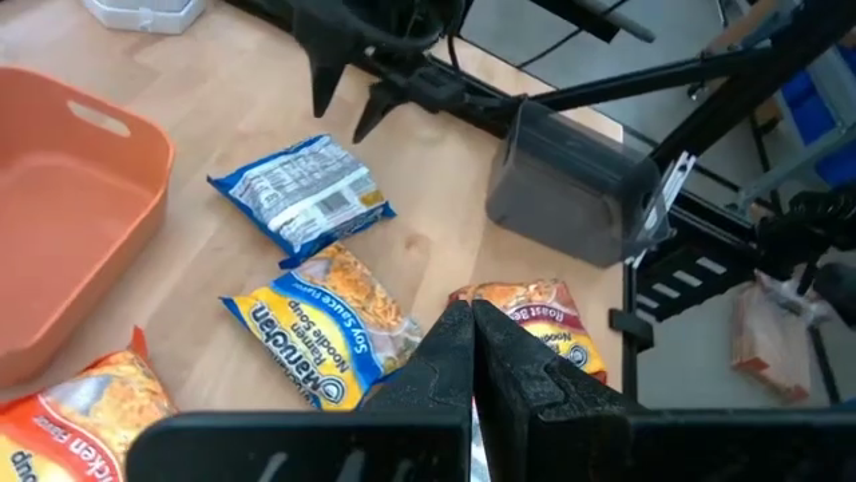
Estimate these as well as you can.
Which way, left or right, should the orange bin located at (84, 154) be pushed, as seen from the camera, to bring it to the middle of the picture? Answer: right
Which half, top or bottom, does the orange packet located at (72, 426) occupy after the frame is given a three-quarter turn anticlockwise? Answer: top
